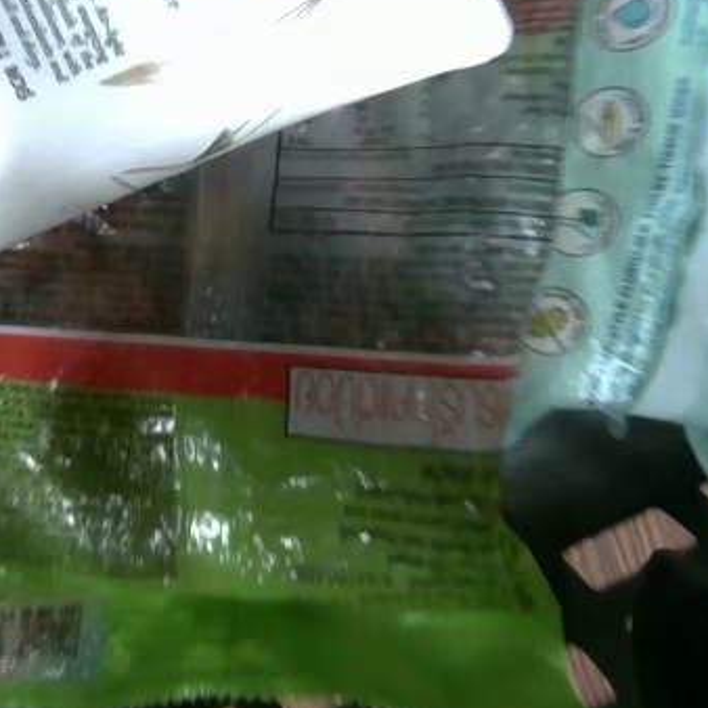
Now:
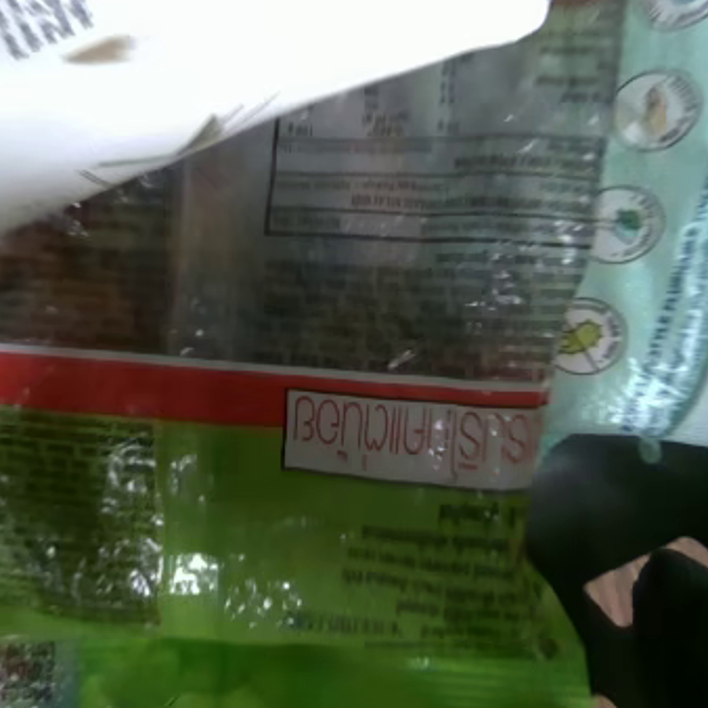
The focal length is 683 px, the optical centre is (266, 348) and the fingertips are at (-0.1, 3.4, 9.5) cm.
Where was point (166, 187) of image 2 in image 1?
[183, 191]
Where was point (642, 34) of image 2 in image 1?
[595, 57]
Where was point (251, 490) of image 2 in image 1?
[258, 455]
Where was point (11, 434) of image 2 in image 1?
[47, 408]
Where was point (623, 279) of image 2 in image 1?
[585, 270]
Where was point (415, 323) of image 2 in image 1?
[401, 307]
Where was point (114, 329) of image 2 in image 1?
[138, 315]
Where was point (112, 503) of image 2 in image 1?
[136, 469]
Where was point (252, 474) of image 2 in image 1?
[259, 441]
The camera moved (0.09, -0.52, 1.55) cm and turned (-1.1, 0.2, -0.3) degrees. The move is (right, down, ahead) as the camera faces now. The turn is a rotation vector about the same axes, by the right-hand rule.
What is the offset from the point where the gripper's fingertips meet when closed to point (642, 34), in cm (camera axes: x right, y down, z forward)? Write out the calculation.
Match in image 1: (595, 57)
Lens distortion: small
Corrected for the turn = (595, 57) rotated by (1.1, -0.2, 0.3) degrees = (596, 44)
Shift in x = 596 - 642 = -46 px
Pixels from centre = 596 - 266 = 330 px
Depth = (focal length * move right - pixels from centre * move ahead) / shift = (683 * 0.09 - 330 * 1.55) / (-46) = (61.47 - 511.5) / (-46) = -450.03 / (-46) = 9.8 cm
Right of the camera = (x - centre x) * depth / focal length = (642 - 266) * 9.8 / 683 = 5.4 cm
Down from the camera = (y - centre y) * depth / focal length = (34 - 348) * 9.8 / 683 = -4.5 cm
From the fingertips = (right, down, depth) - fingertips = (5.4, -4.5, 9.8) - (-0.1, 3.4, 9.5) = (5.5, -7.9, 0.3) cm
Is that point where the fingertips would close? no
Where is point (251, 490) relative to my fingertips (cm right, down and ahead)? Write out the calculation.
Match in image 1: (258, 455)
Lens distortion: small
Corrected for the turn = (258, 455) rotated by (1.1, -0.2, 0.3) degrees = (255, 442)
Shift in y = 442 - 490 = -48 px
Pixels from centre = 442 - 348 = 94 px
Depth = (focal length * move down - pixels from centre * move ahead) / shift = (683 * (-0.52) - 94 * 1.55) / (-48) = (-355.16 - 145.7) / (-48) = -500.86 / (-48) = 10.4 cm
Right of the camera = (x - centre x) * depth / focal length = (251 - 266) * 10.4 / 683 = -0.2 cm
Down from the camera = (y - centre y) * depth / focal length = (490 - 348) * 10.4 / 683 = 2.2 cm
From the fingertips = (right, down, depth) - fingertips = (-0.2, 2.2, 10.4) - (-0.1, 3.4, 9.5) = (-0.1, -1.2, 0.9) cm
Is that point where the fingertips would close? maybe
